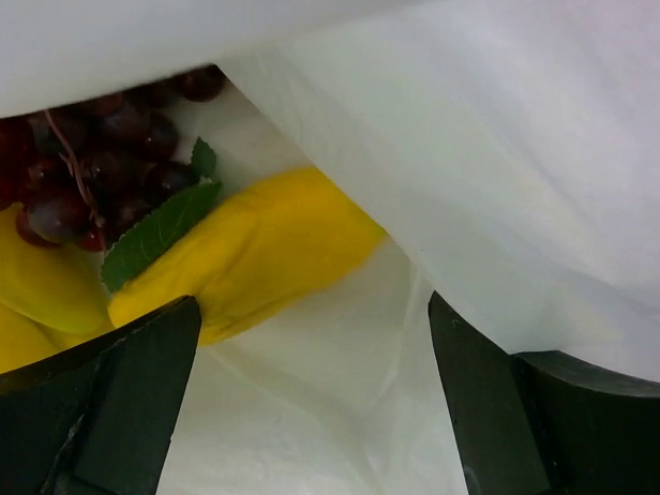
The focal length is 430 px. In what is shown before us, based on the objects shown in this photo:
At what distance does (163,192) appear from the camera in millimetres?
169

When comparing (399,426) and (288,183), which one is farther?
(399,426)

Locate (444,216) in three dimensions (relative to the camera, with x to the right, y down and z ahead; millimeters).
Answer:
(32, -8, 118)

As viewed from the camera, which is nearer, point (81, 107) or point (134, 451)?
point (134, 451)

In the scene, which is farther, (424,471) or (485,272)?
(424,471)

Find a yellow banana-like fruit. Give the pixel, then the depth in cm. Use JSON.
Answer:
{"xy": [253, 257], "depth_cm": 15.0}

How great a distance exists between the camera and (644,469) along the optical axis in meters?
0.05

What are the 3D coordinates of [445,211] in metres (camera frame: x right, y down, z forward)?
(0.032, -0.010, 0.118)

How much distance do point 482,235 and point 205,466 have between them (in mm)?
192

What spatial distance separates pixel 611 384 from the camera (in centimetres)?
6.7

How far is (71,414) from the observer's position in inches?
2.99

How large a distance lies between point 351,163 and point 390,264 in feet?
0.21

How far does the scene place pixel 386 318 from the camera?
0.18 m

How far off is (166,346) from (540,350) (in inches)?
3.84

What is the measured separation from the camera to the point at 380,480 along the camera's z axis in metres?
0.21

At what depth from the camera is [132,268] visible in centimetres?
15.0

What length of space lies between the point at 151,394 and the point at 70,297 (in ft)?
0.34

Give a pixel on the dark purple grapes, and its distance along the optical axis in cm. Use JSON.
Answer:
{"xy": [103, 165], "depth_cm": 15.8}

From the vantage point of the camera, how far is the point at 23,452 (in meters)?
0.06
